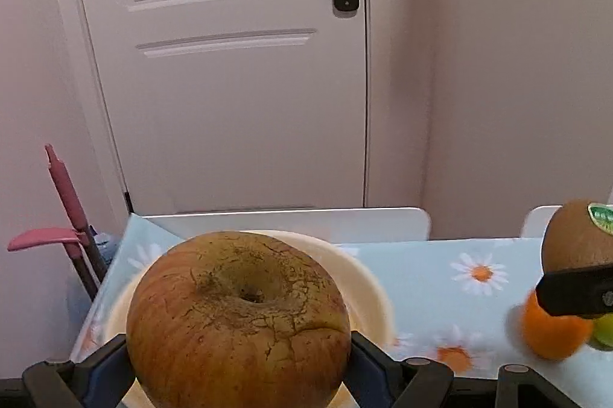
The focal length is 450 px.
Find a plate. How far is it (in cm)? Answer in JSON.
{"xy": [370, 310], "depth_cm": 31.2}
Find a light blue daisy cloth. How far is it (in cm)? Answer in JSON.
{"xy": [457, 296], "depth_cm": 34.2}
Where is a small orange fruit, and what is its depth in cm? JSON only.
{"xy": [551, 337], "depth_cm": 25.7}
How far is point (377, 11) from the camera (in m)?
1.028
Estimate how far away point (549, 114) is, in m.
0.559
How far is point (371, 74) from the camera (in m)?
1.138
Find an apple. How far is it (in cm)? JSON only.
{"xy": [239, 334], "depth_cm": 11.2}
